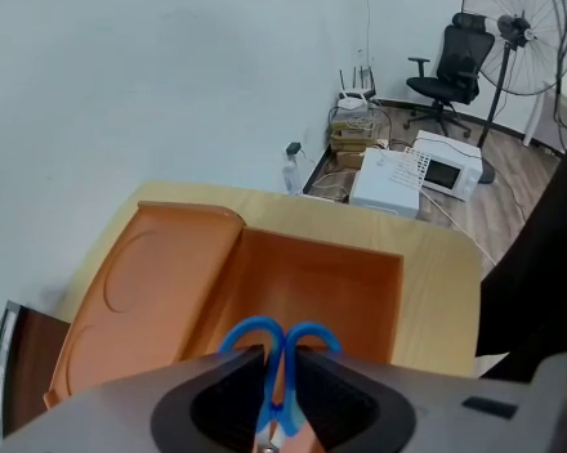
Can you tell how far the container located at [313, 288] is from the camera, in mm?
Its depth is about 168 mm.
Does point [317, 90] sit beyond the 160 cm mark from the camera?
no
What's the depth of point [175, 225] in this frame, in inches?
About 6.9 in from the camera.
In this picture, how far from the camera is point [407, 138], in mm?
Roughly 1590 mm.
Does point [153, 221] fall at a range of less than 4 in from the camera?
no
